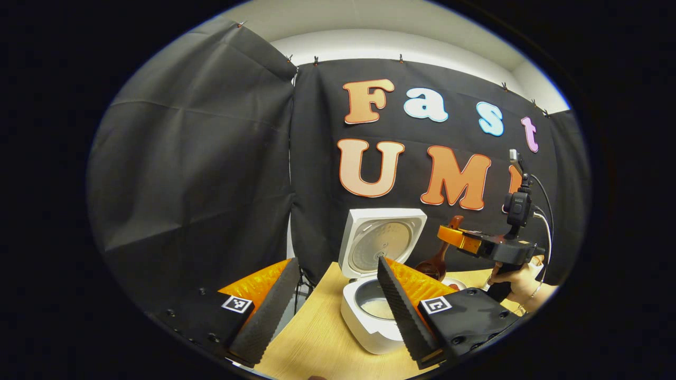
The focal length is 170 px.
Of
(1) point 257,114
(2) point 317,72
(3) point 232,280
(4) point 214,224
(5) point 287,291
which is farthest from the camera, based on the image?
(2) point 317,72

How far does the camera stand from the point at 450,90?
62.1 cm

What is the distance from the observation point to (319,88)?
83.7cm

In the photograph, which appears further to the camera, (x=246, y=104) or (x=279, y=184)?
(x=279, y=184)

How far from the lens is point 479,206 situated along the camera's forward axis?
2.123 feet

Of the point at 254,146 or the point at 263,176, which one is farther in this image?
the point at 263,176

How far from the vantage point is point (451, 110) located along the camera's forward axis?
0.64 metres

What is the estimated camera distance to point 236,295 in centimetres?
7.4

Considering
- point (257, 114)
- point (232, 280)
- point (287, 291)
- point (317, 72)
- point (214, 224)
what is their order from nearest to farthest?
point (287, 291) → point (214, 224) → point (232, 280) → point (257, 114) → point (317, 72)

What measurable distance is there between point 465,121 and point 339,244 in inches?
41.77

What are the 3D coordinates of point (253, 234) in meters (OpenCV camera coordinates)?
(-0.389, 0.219, 0.670)

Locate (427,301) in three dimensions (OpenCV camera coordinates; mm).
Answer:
(49, 69, 65)

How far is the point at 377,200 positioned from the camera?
2.677ft

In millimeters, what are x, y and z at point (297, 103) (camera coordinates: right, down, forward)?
(-254, -604, 864)

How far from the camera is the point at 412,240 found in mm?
450

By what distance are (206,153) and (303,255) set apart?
0.86 m

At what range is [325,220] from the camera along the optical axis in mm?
961

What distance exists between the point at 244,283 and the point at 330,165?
2.761ft

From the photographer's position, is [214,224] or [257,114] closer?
[214,224]

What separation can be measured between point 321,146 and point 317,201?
348 millimetres

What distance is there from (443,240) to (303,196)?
79.0 cm

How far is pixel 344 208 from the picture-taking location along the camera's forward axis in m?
0.89

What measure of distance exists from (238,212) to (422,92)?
1.10 m
